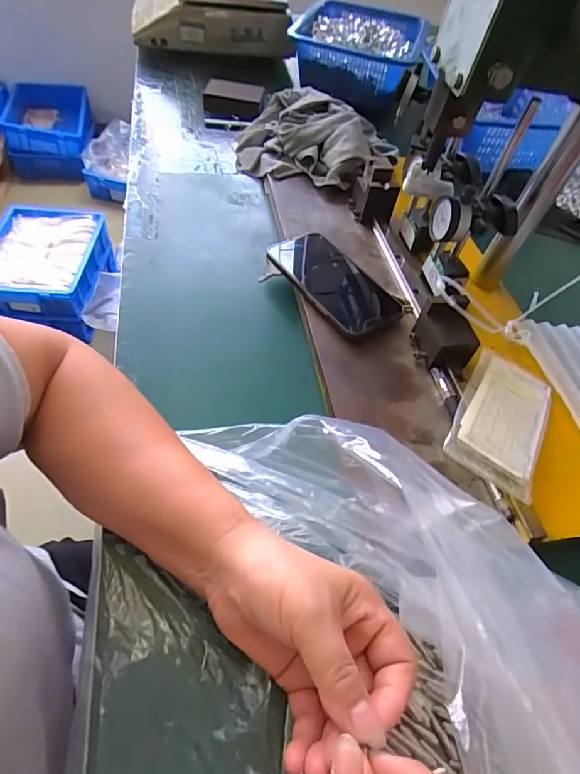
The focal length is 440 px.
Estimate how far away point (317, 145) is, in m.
0.619
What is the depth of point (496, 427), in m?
0.380
